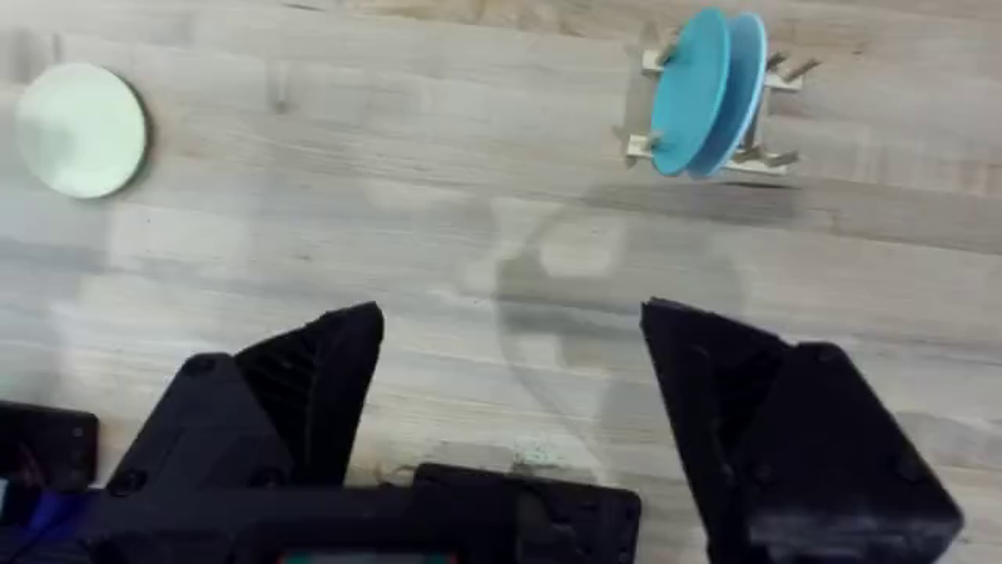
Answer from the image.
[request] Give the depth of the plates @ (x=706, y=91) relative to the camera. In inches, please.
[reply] About 14.8 inches from the camera.
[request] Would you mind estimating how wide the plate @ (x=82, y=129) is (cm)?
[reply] It's about 12.3 centimeters across.
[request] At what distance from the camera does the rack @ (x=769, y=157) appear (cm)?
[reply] The camera is 46.2 centimeters from the rack @ (x=769, y=157).
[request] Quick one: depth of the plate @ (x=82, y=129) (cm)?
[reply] I'd estimate 49.9 centimeters.
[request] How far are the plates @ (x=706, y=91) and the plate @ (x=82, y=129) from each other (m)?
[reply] Approximately 0.517 meters.
